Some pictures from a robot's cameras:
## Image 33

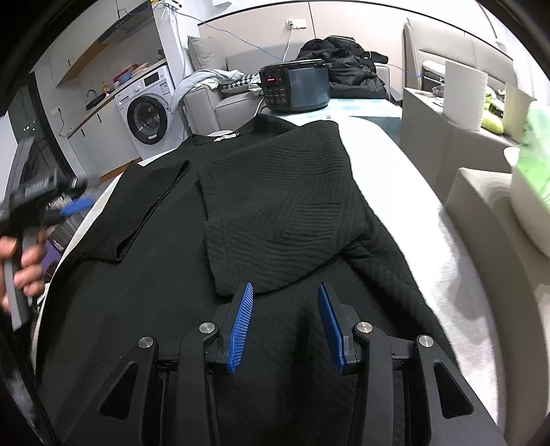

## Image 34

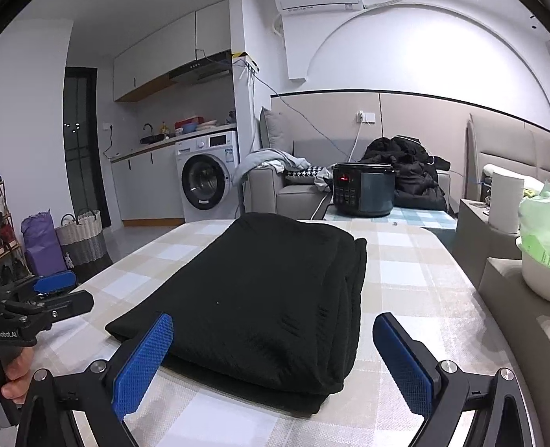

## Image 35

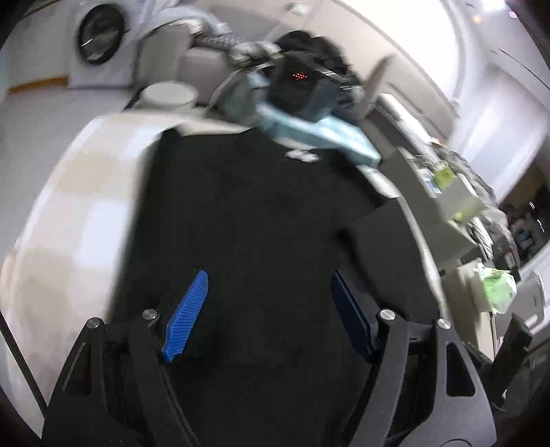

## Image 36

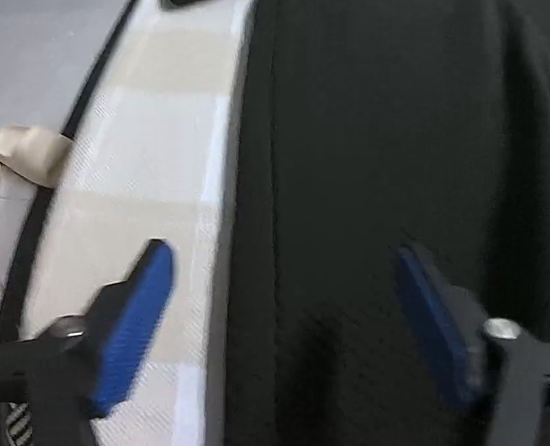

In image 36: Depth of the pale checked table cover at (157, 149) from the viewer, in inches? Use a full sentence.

Seen from the camera, the pale checked table cover at (157, 149) lies at a depth of 8.7 inches.

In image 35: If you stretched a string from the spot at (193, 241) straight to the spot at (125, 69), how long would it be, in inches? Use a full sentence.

Measured point to point, the spot at (193, 241) and the spot at (125, 69) are 72.9 inches apart.

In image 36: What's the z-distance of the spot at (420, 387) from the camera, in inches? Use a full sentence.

From the lens, the spot at (420, 387) is about 6.3 inches away.

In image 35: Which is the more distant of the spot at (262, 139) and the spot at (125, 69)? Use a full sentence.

For the spot at (262, 139) versus the spot at (125, 69), the deeper object is the spot at (125, 69).

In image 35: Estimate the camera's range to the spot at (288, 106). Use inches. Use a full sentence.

The camera is separated from the spot at (288, 106) by 32.0 inches.

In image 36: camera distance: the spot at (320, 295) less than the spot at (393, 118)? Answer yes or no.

Yes

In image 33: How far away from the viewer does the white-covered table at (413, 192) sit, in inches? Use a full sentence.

The white-covered table at (413, 192) appears at a camera distance of 8.7 inches.

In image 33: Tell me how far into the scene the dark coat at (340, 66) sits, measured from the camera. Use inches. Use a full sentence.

From the lens, the dark coat at (340, 66) is about 31.8 inches away.

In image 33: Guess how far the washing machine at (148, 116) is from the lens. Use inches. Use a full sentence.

The camera's distance to the washing machine at (148, 116) comes out to 61.1 inches.

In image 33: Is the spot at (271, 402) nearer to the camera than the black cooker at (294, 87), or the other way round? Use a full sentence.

Comparing the black cooker at (294, 87) and the spot at (271, 402), the smaller distance from the camera belongs to the spot at (271, 402).

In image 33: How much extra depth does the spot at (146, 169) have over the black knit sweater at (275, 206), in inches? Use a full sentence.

How much farther the spot at (146, 169) is than the black knit sweater at (275, 206) from the camera: 7.3 inches.

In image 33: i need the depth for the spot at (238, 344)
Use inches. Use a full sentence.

Looking through the camera, the spot at (238, 344) is about 3.1 inches away.

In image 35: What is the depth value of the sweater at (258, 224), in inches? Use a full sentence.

The depth of the sweater at (258, 224) is 10.3 inches.

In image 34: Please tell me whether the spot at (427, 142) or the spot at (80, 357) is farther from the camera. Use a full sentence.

Given the spot at (427, 142) and the spot at (80, 357), the farther one from the lens is the spot at (427, 142).

